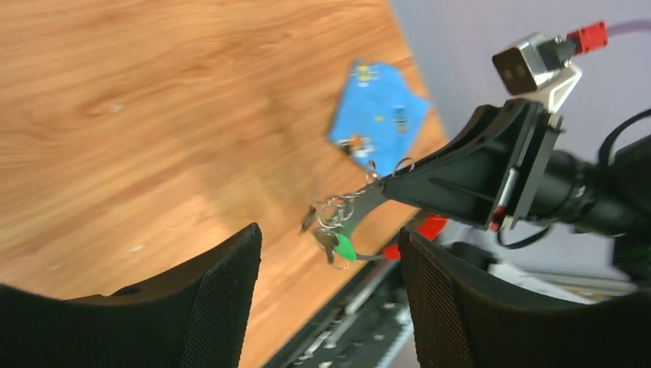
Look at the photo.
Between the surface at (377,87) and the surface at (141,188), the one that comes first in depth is the surface at (141,188).
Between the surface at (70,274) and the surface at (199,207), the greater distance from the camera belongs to the surface at (199,207).
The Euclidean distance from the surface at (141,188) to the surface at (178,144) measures 65 mm.
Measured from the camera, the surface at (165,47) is 388 mm away.
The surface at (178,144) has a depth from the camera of 387 mm.
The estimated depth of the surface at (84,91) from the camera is 337 mm.
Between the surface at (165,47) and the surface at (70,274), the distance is 267 mm.
